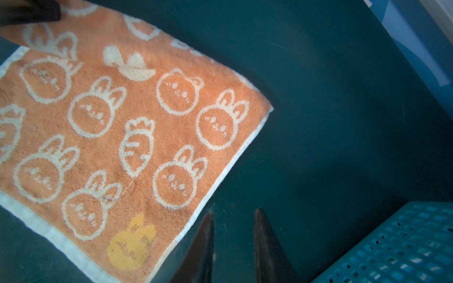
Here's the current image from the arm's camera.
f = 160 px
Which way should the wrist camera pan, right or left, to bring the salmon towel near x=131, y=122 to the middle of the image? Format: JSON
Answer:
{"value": "left"}
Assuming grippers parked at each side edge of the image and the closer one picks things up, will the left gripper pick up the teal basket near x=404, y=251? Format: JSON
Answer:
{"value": "no"}
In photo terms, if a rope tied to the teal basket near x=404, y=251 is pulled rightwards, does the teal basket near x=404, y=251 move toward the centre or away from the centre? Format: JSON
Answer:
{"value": "away from the centre"}
